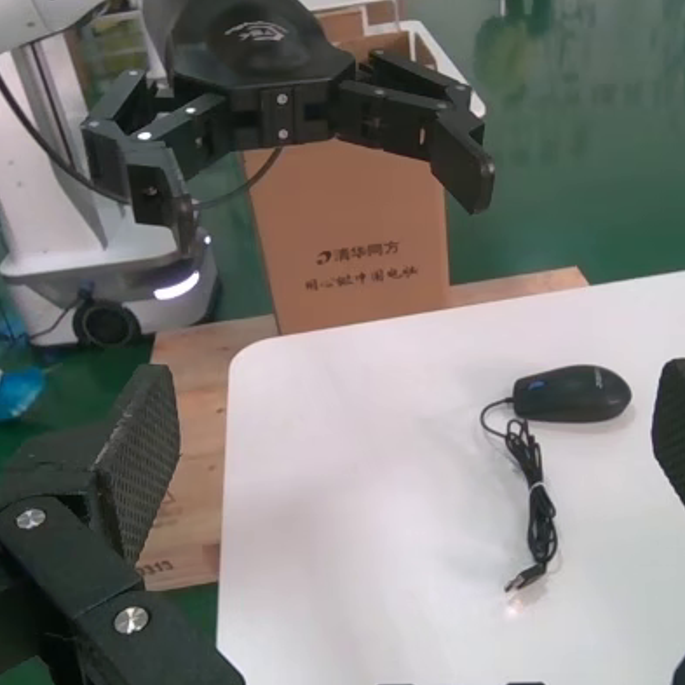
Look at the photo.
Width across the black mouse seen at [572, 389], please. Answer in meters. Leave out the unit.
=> 0.050
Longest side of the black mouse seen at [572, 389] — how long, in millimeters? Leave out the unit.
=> 103
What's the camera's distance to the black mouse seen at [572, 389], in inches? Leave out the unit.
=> 26.2
